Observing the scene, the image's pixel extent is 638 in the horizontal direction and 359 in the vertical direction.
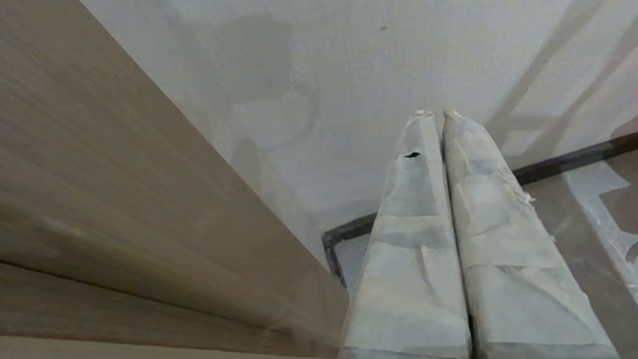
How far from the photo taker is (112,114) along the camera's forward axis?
0.159m

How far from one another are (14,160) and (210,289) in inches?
4.36

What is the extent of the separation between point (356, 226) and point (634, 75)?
379mm

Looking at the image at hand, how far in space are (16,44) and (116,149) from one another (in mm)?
41

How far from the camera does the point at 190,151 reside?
221 mm

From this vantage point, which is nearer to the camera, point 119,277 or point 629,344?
point 119,277

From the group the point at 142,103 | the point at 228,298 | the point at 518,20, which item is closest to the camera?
the point at 142,103

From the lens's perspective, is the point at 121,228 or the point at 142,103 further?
the point at 142,103

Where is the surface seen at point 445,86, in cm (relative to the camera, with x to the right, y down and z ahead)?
(10.1, -7.4, 41.6)

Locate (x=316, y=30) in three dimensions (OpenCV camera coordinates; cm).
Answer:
(-0.1, -8.7, 31.3)

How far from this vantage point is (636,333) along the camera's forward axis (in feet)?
2.084

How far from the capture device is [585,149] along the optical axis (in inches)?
26.92

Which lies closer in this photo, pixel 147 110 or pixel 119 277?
pixel 119 277

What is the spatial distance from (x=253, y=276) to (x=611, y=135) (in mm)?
585

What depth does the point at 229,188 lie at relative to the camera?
0.268m

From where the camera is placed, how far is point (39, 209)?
0.379 ft

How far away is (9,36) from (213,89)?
22.8cm

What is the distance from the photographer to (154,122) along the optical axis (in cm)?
18.9

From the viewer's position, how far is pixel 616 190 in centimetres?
69.5

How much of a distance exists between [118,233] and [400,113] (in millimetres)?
326

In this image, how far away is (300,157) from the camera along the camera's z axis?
0.473m

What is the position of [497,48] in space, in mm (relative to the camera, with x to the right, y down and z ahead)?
(130, -96, 378)

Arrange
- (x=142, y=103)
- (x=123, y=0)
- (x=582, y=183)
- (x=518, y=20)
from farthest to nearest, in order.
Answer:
(x=582, y=183)
(x=518, y=20)
(x=123, y=0)
(x=142, y=103)
